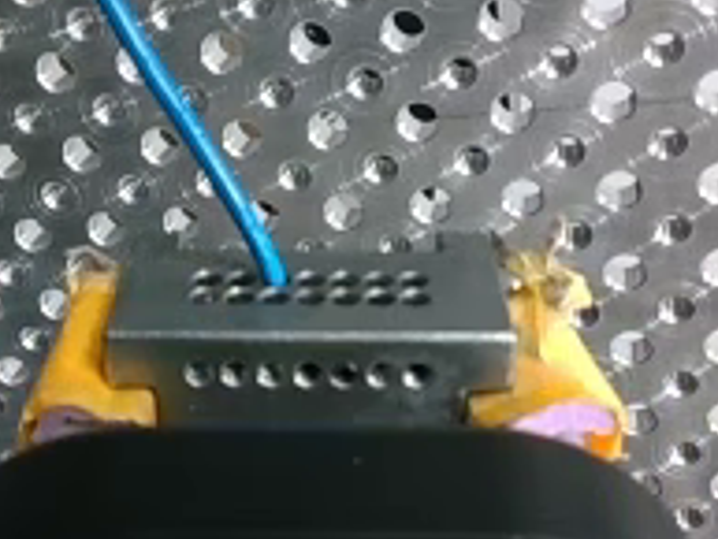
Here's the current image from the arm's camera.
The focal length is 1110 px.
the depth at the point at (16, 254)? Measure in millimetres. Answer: 275 millimetres
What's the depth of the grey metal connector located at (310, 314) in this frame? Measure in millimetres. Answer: 120 millimetres
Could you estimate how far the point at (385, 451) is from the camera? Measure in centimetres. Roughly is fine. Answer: 8 centimetres
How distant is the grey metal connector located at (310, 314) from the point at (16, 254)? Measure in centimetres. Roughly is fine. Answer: 17 centimetres
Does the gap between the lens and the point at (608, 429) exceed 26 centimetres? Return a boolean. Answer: False
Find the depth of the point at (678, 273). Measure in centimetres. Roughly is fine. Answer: 24 centimetres
